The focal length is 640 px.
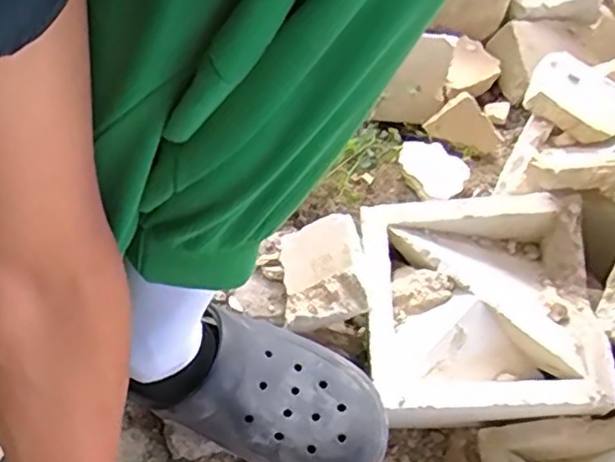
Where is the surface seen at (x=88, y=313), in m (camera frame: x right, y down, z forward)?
(-0.106, 0.040, 0.296)

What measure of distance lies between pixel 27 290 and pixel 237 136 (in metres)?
0.120

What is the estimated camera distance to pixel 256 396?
486 millimetres

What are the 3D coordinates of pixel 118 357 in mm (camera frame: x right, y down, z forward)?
(-98, 65, 315)

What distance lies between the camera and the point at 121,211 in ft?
0.996

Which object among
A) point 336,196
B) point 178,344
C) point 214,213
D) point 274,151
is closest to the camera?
point 274,151

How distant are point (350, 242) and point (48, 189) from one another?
37.0 centimetres

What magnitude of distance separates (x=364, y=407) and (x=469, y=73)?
534mm

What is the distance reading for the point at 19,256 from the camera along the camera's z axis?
10.61 inches

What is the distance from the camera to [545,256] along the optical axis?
0.647 metres

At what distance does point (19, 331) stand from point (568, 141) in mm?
612

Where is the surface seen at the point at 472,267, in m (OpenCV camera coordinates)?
(0.157, 0.037, 0.635)

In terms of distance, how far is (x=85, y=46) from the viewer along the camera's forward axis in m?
0.253

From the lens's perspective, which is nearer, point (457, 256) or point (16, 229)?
point (16, 229)

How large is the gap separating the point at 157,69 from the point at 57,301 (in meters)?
0.118

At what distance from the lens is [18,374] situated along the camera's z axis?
300mm

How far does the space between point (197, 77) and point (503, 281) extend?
1.511 feet

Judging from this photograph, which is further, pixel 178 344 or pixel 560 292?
pixel 560 292

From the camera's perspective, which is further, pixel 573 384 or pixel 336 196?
pixel 336 196

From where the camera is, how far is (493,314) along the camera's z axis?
584 mm

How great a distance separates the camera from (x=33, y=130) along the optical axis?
0.238 m

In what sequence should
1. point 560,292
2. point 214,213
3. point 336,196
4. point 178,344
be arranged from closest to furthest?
1. point 214,213
2. point 178,344
3. point 560,292
4. point 336,196

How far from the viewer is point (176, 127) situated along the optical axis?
27.0 centimetres
